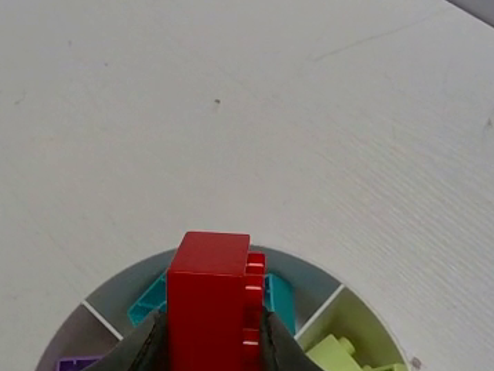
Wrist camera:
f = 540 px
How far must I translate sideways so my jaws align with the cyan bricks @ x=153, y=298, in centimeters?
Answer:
3.1 centimeters to the left
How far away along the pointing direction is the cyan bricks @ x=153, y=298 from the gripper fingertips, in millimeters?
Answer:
57 millimeters
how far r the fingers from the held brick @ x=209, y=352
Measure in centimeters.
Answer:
1.2 centimeters
